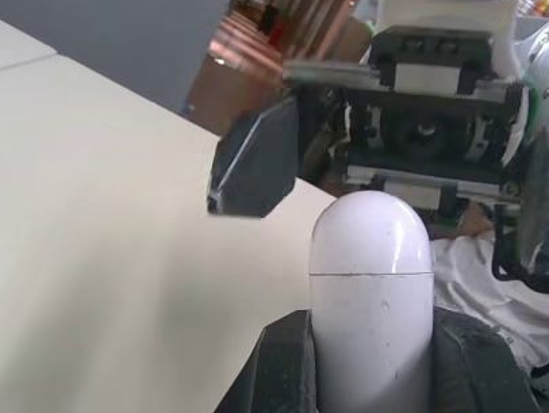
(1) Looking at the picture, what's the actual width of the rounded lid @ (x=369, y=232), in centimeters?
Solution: 2 cm.
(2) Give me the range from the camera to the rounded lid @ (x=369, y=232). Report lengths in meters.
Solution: 0.08 m.
